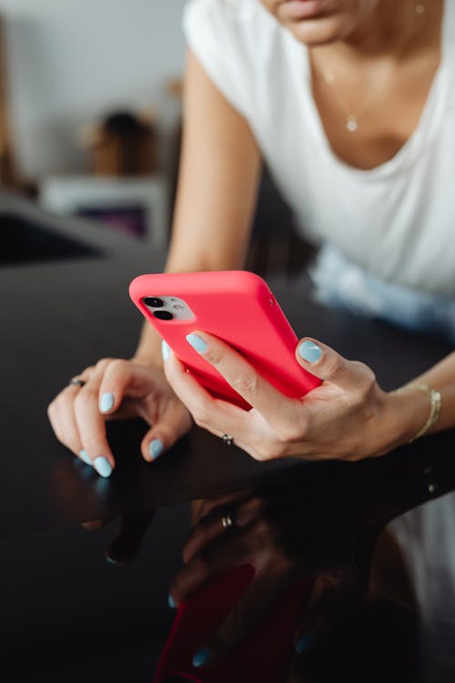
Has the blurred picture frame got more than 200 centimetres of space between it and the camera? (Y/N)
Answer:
Y
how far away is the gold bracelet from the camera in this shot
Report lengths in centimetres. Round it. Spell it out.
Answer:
seventy-eight centimetres
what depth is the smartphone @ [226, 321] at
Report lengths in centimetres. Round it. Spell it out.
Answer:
sixty-six centimetres
